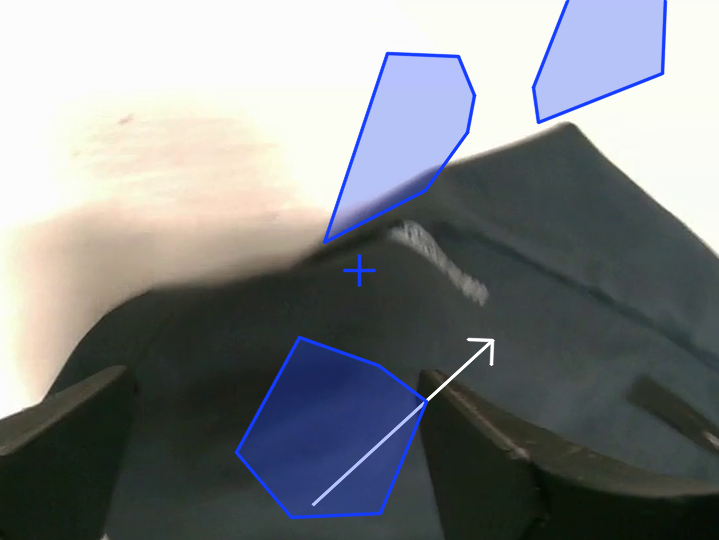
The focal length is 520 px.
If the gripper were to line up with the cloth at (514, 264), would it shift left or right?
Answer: Relative to the gripper, the cloth at (514, 264) is on the right.
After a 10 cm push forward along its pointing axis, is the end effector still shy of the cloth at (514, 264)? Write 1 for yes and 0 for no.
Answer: 0
